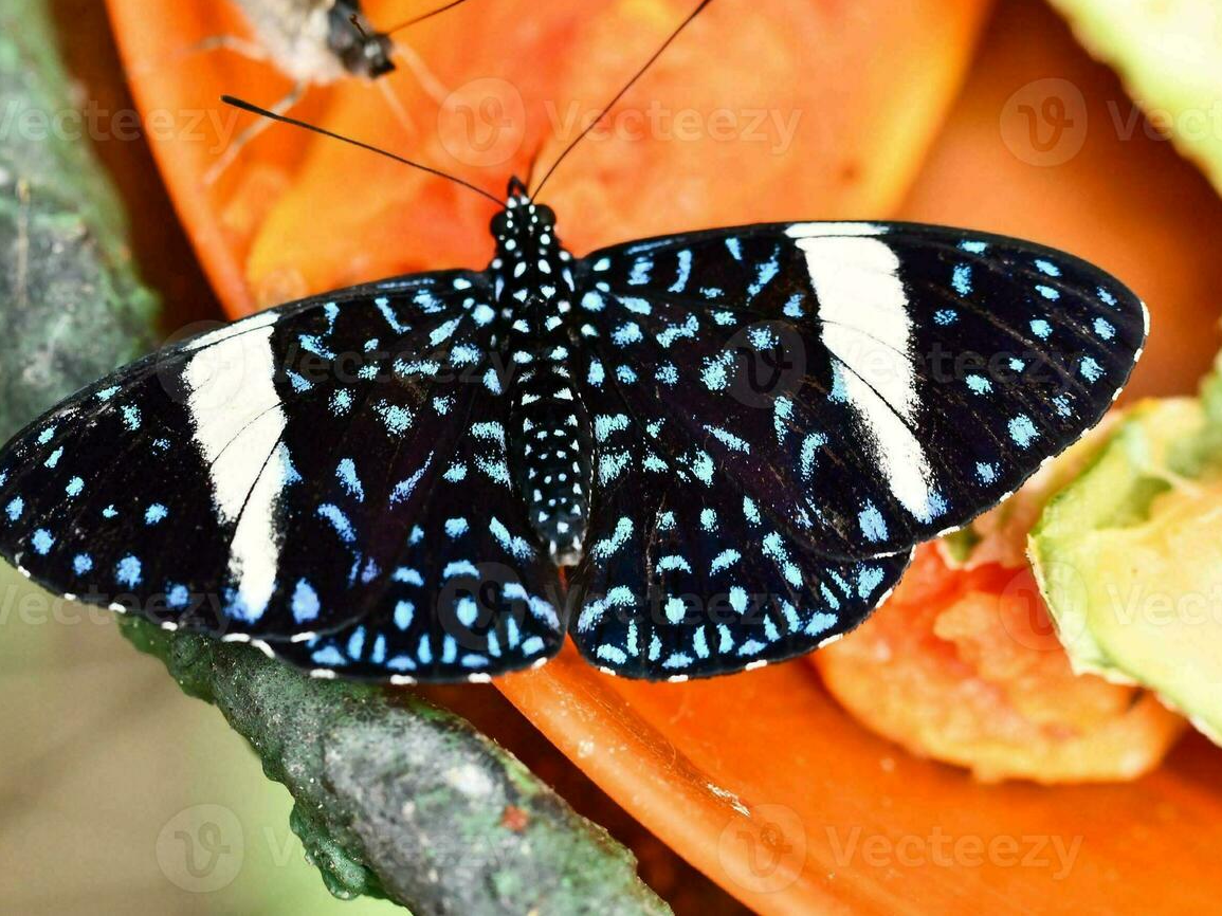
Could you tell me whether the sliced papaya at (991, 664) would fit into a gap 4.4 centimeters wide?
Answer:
Yes
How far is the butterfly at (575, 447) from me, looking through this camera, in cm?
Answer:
Around 12.3 centimeters
